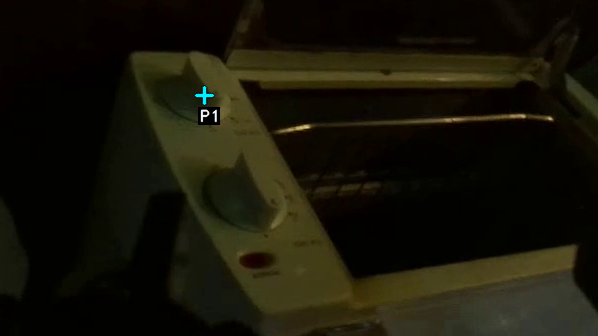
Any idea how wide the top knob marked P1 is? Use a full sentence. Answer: In reality, the top knob marked P1 is 3.5 centimetres wide.
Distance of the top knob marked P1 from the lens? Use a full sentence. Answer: From where the picture was taken, the top knob marked P1 is about 38.6 centimetres away.
